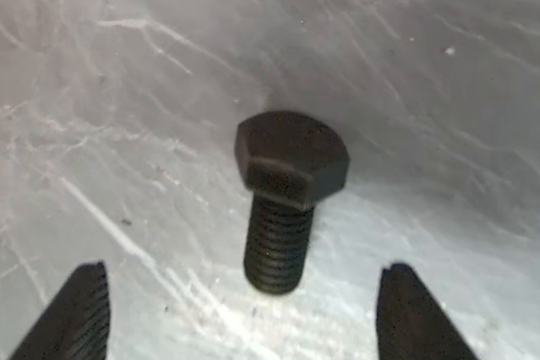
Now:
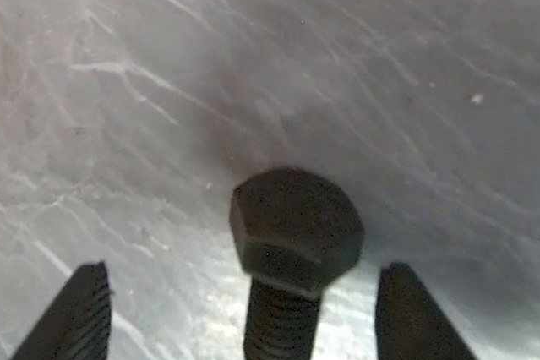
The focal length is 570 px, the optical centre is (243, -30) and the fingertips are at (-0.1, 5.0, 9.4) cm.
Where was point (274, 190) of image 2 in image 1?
[273, 125]
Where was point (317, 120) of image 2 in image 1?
[312, 69]
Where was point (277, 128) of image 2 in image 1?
[277, 77]
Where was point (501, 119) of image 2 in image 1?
[470, 69]
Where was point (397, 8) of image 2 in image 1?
out of view
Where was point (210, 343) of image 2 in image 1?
[214, 265]
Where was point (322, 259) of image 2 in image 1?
[312, 175]
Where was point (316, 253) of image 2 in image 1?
[307, 170]
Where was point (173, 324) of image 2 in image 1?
[182, 250]
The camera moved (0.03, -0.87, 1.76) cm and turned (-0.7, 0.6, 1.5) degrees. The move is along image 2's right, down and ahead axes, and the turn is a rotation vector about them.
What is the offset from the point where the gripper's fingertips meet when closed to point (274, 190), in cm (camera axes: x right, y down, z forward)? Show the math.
Same point in image 1: (273, 125)
Lens distortion: small
With the camera's turn undone = (273, 125) rotated by (0.7, -0.6, -1.5) degrees = (271, 117)
Disparity in y = 117 - 190 = -73 px
Pixels from centre = 117 - (-30) = 147 px
Depth = (focal length * move down - pixels from centre * move ahead) / disparity = (570 * (-0.87) - 147 * 1.76) / (-73) = (-495.9 - 258.72) / (-73) = -754.62 / (-73) = 10.3 cm
Right of the camera ~ 0.6 cm
Down from the camera ~ 3.7 cm
Offset = (right, down, depth) - fingertips = (0.6, 3.7, 10.3) - (-0.1, 5.0, 9.4) = (0.7, -1.3, 0.9) cm
Between the fingers? maybe
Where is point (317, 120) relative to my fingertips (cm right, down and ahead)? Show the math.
Same point in image 1: (312, 69)
Lens distortion: small
With the camera's turn undone = (312, 69) rotated by (0.7, -0.6, -1.5) degrees = (308, 60)
Disparity in y = 60 - 120 = -60 px
Pixels from centre = 60 - (-30) = 90 px
Depth = (focal length * move down - pixels from centre * move ahead) / disparity = (570 * (-0.87) - 90 * 1.76) / (-60) = (-495.9 - 158.4) / (-60) = -654.3 / (-60) = 10.9 cm
Right of the camera ~ 1.4 cm
Down from the camera ~ 2.7 cm
Offset = (right, down, depth) - fingertips = (1.4, 2.7, 10.9) - (-0.1, 5.0, 9.4) = (1.5, -2.3, 1.5) cm
Between the fingers? no
